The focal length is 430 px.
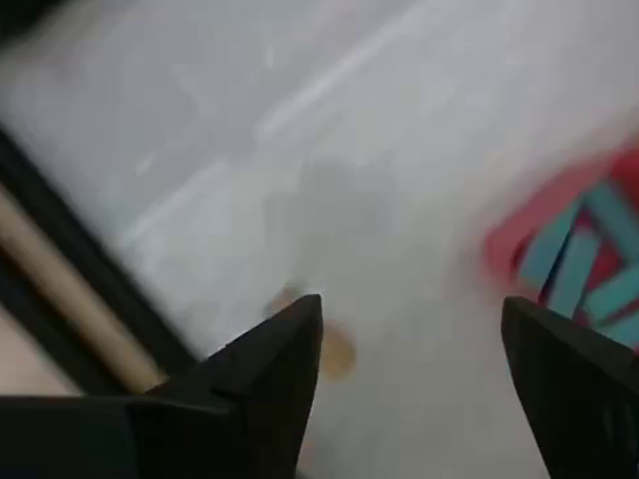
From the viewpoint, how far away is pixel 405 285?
0.331 meters

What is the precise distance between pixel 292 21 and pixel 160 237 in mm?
183

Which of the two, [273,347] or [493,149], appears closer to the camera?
[273,347]

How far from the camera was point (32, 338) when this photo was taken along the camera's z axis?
1.090ft

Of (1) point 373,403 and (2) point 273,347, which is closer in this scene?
(2) point 273,347

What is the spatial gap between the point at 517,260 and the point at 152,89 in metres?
0.298

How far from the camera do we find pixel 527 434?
34.5 cm

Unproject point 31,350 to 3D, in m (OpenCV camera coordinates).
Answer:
(-0.212, 0.082, 0.336)

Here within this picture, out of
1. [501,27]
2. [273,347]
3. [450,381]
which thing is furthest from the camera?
[450,381]

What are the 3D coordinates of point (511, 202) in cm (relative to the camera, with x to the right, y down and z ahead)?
(15.0, -2.8, 32.2)

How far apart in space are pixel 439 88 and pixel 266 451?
0.300 meters

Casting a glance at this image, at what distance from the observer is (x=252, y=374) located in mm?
68

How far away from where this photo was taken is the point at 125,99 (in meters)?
0.318

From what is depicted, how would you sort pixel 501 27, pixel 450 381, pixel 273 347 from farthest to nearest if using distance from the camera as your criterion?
1. pixel 450 381
2. pixel 501 27
3. pixel 273 347

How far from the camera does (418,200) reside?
0.323 meters

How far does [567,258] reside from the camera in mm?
311

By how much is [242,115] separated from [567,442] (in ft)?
0.964

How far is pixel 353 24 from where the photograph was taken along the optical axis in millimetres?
309

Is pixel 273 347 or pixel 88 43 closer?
pixel 273 347

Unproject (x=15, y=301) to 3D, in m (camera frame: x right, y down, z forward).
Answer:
(-0.219, 0.045, 0.331)

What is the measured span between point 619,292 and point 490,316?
101mm

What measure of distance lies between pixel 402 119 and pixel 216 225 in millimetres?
159

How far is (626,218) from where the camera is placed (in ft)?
1.004
